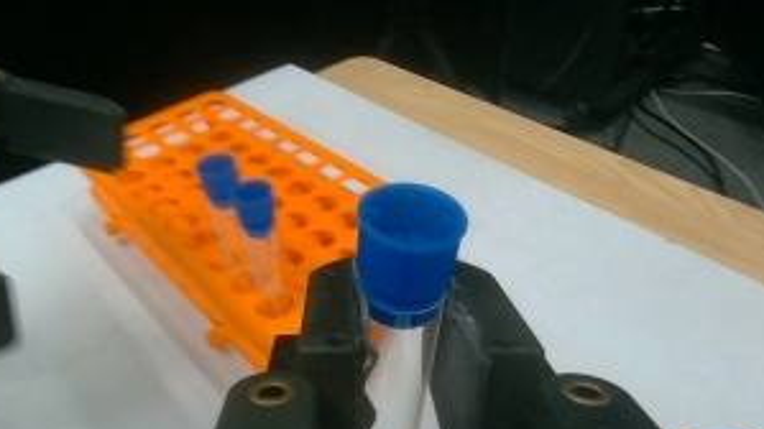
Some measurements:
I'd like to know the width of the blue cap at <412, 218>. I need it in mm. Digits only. 12
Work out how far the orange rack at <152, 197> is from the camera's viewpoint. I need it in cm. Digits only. 33.6
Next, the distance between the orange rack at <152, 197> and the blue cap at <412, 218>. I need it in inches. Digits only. 11.7
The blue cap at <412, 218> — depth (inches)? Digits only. 2.8
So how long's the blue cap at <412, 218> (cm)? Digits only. 1.8
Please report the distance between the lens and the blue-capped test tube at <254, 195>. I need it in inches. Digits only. 8.4
